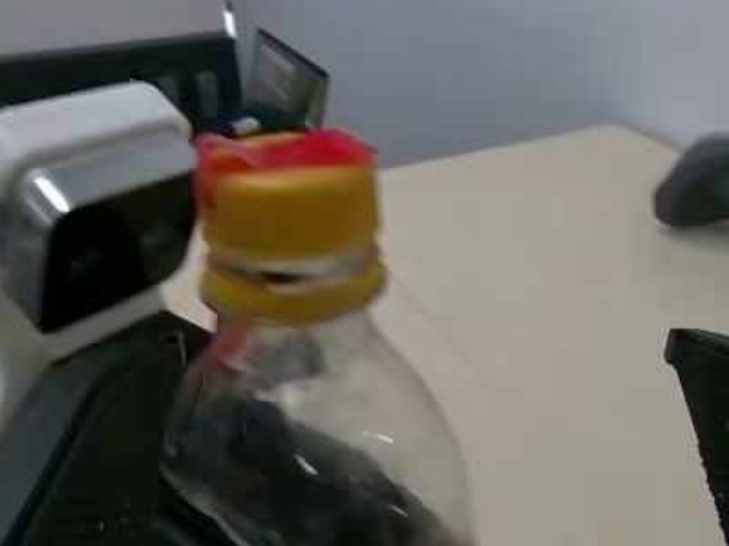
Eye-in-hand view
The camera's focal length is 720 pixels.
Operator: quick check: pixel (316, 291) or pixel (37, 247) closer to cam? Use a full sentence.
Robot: In the depth comparison of pixel (316, 291) and pixel (37, 247), the closer one is pixel (316, 291).
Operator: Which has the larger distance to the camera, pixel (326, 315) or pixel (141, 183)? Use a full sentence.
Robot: Between pixel (326, 315) and pixel (141, 183), the more distant from the lens is pixel (141, 183).
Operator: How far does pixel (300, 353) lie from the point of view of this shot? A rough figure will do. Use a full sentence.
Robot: Along the camera's viewing axis, pixel (300, 353) is 11 cm out.
